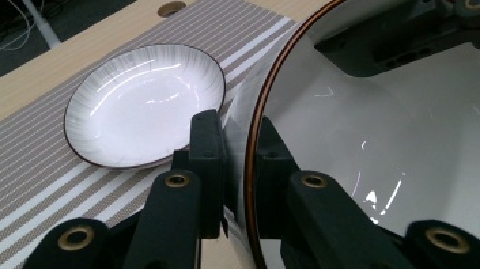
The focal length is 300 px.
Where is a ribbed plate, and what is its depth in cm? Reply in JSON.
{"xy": [146, 103], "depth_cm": 35.0}
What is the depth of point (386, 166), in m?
0.134
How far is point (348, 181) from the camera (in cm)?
13.4
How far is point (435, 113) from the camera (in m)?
0.133
